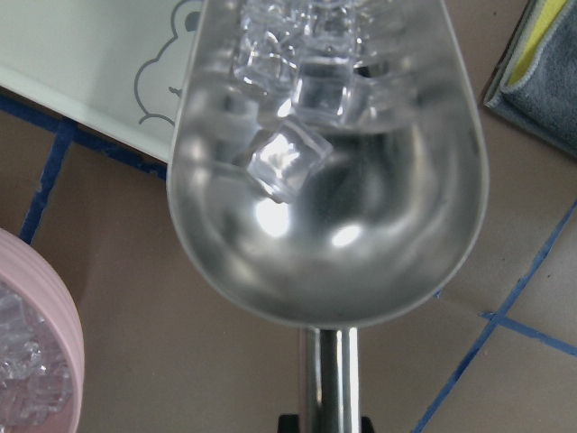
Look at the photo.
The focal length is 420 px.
- Let me know how far beyond point (x=413, y=205) point (x=487, y=26) sits along the viewing direction. Reply in plain English.
- Depth difference is 16.1 cm.
- Give me the range from the camera to point (x=532, y=349). Reply in plain English.
- 41.5 cm, roughly.
- How far is point (x=538, y=377) from where the picture was taken? Reply in plain English.
- Looks like 43.0 cm.
- Camera distance of point (x=220, y=143)? Reply in plain English.
- That's 14.0 cm.
- Point (x=164, y=322) is how far from the camera? Reply in plain English.
- Maybe 33.4 cm.
